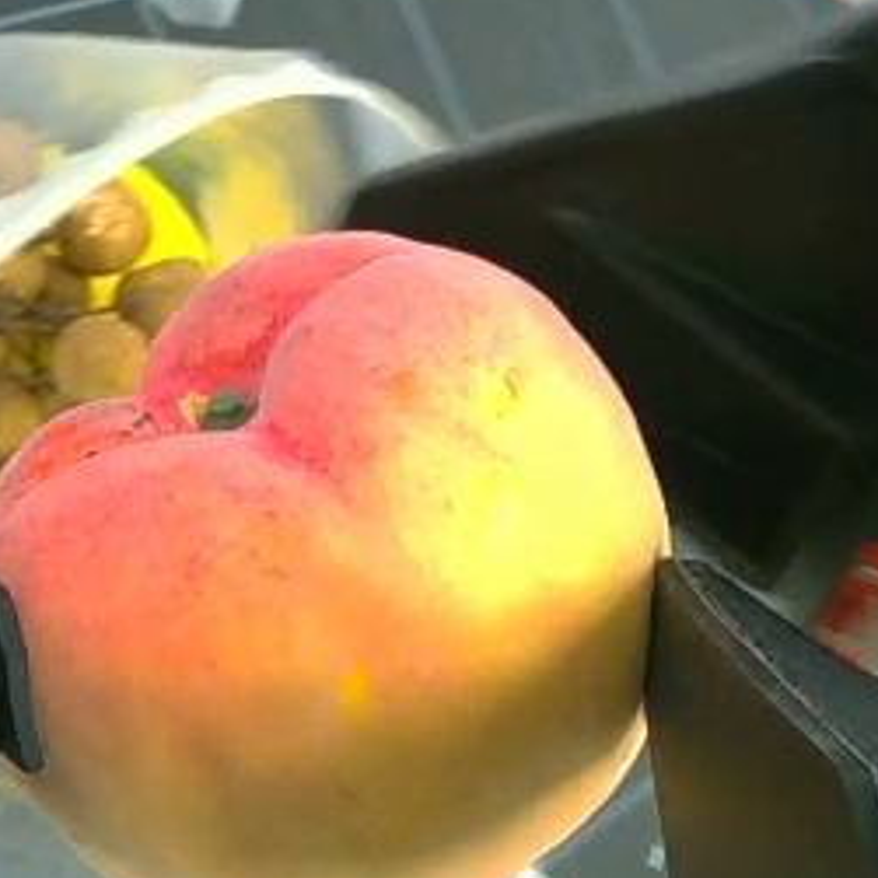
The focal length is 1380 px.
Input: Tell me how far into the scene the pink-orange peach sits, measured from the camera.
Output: roughly 12.1 cm
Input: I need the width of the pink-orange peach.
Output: roughly 6.8 cm
